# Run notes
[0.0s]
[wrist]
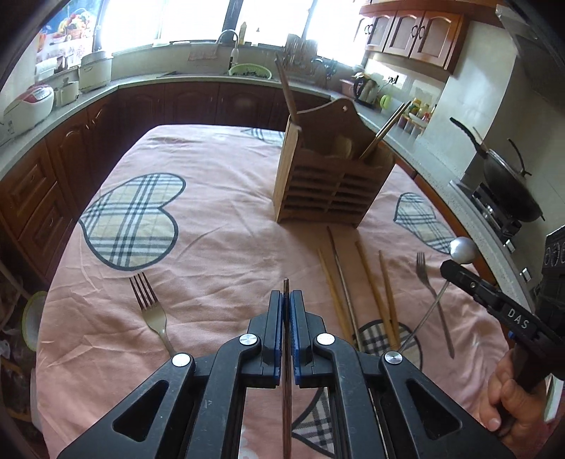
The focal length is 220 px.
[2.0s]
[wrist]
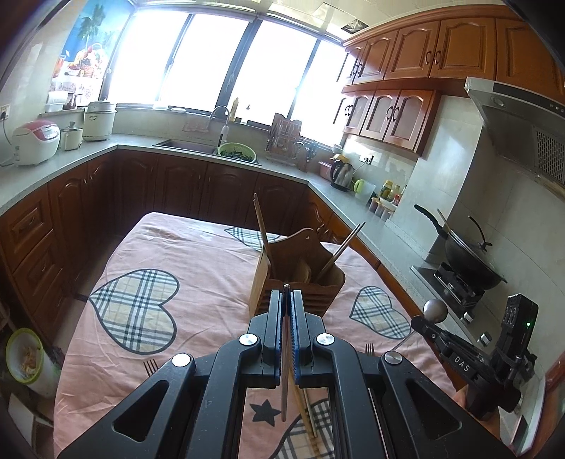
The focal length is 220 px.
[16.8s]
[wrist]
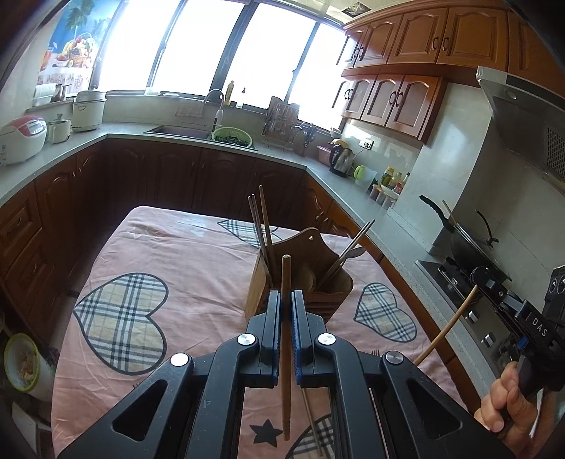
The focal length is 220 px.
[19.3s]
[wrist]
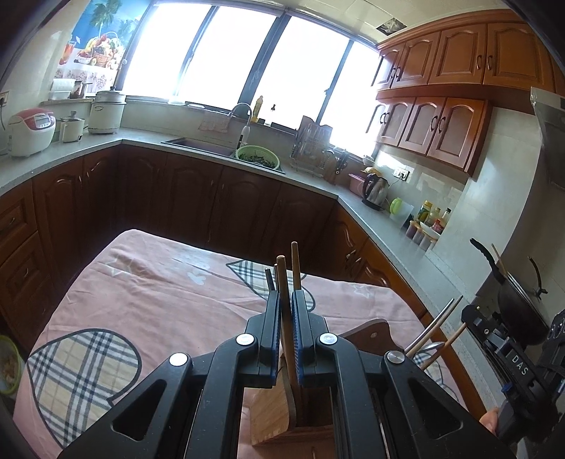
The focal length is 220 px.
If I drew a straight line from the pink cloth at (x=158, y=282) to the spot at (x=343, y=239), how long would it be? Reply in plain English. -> roughly 98.1 centimeters
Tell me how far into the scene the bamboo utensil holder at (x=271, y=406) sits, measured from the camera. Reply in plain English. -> Somewhere near 14.8 centimeters.
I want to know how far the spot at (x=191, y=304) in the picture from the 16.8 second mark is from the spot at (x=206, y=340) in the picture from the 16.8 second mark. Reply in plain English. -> I get 7.7 centimeters.
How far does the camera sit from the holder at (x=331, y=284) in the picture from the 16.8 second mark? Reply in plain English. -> I'd say 37.1 centimeters.
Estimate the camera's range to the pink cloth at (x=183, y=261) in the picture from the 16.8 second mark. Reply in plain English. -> 43.1 centimeters.
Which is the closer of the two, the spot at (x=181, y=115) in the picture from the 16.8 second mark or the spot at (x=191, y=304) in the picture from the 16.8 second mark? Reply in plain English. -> Pretty sure it's the spot at (x=191, y=304) in the picture from the 16.8 second mark.
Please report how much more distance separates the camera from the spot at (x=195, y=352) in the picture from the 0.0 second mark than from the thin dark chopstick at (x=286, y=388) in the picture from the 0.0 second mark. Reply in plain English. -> It's 6.9 centimeters farther away.
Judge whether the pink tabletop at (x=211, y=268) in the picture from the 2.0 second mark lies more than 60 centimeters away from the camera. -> No.
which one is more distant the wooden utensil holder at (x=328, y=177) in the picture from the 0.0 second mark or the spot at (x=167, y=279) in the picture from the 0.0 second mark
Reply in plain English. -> The wooden utensil holder at (x=328, y=177) in the picture from the 0.0 second mark.
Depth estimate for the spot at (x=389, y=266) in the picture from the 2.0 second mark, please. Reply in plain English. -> Looks like 73.1 centimeters.
